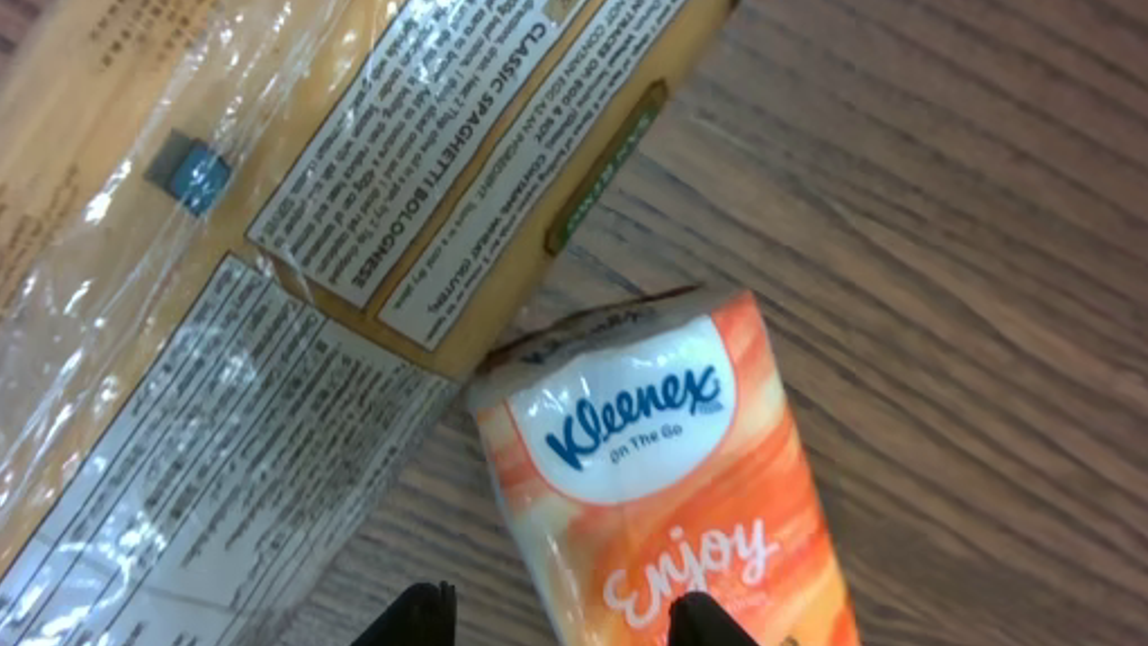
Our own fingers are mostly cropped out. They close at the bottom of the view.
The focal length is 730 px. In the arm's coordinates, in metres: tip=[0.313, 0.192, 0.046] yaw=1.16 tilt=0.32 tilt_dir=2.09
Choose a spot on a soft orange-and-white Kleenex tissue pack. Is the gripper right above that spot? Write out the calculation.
Soft orange-and-white Kleenex tissue pack: pixel (629, 406)
Going straight down, the gripper lands at: (534, 556)
Offset right in the picture ≈ 0.015 m
Offset up in the picture ≈ 0.024 m
Picture right, in the arm's axes = (cos(yaw), sin(yaw)) = (cos(1.16), sin(1.16)) = (0.399, 0.917)
Picture up, in the arm's axes = (-sin(yaw), cos(yaw)) = (-0.917, 0.399)
Move = offset right * picture right + offset up * picture up = 0.015 * (0.399, 0.917) + 0.024 * (-0.917, 0.399) = (-0.016, 0.023) m
Goal = tip + move = (0.313, 0.192) + (-0.016, 0.023) = (0.297, 0.215) m
Distance to move = sqrt((-0.016)^2 + 0.023^2) = 0.028 m
Lined up (within 0.02 m)? 0.028 >= 0.02, so no
